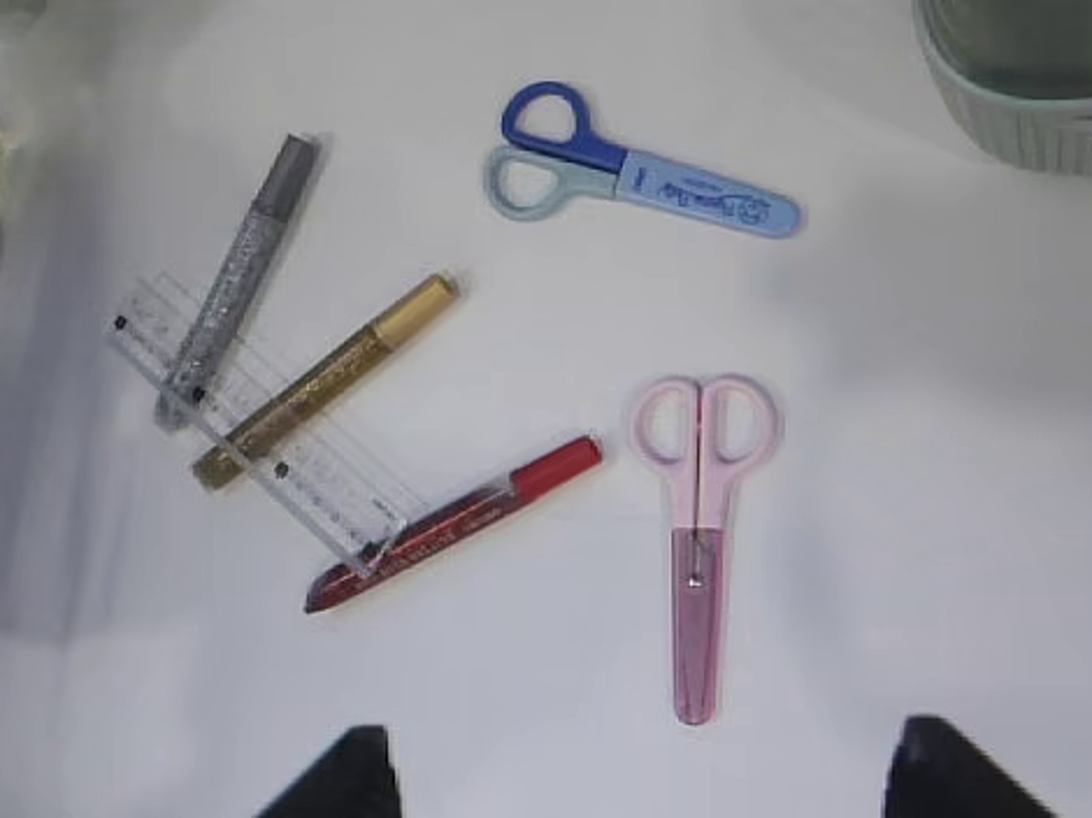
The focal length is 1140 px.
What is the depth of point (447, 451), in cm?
44.2
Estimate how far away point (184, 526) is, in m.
0.48
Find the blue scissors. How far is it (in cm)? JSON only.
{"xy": [586, 163], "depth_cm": 42.8}
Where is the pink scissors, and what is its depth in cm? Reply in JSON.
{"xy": [700, 475], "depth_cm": 40.7}
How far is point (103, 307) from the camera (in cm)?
49.6
